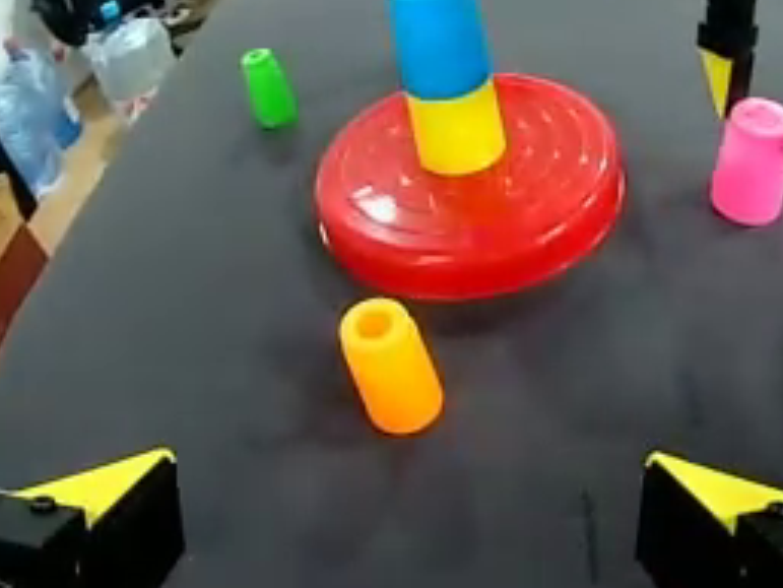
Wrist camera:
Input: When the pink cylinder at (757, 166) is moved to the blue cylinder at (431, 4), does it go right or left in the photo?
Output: left
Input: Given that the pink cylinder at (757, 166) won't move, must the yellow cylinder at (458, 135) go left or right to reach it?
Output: right
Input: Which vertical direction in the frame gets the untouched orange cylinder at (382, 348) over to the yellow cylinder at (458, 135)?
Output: up
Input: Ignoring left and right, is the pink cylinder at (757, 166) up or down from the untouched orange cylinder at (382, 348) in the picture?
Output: up
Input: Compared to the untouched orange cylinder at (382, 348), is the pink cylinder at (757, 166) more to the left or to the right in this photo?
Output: right
